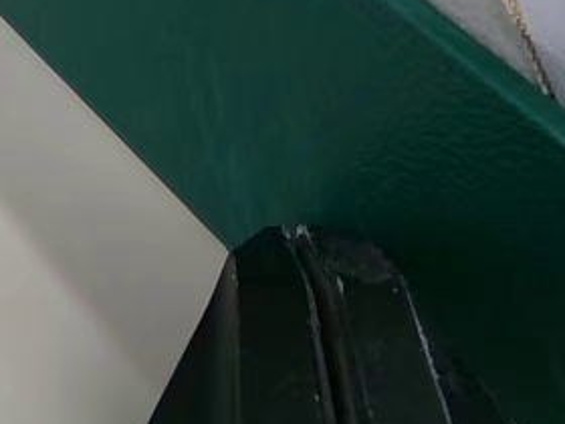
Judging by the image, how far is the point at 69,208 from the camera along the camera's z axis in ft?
0.39

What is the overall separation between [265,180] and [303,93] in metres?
0.02

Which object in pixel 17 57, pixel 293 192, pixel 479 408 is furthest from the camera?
pixel 17 57

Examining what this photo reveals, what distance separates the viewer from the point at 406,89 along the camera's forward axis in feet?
0.25

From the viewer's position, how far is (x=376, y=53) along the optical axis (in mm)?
77

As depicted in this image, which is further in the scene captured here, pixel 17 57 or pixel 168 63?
pixel 17 57

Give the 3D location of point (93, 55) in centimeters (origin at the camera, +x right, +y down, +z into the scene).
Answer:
(-2.8, -2.3, 11.6)

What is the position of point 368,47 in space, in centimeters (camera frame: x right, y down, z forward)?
(0.8, -1.6, 7.8)

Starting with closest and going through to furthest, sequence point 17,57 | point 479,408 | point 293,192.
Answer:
point 479,408, point 293,192, point 17,57

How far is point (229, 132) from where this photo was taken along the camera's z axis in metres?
0.10

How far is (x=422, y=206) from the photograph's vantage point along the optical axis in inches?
3.22

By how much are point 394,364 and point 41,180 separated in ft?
0.23

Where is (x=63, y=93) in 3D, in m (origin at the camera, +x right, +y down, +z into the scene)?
(-0.036, -0.019, 0.128)

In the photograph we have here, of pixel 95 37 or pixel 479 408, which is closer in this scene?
pixel 479 408

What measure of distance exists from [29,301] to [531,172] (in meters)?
0.07

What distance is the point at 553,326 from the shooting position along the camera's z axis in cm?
7.9

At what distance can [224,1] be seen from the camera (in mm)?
89

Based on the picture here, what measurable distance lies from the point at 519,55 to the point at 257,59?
31 mm

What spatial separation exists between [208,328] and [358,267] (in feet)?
0.05

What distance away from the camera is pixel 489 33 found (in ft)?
0.23

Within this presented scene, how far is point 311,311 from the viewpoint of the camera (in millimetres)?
75

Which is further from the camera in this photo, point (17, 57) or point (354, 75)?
point (17, 57)

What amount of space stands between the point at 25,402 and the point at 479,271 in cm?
6.0
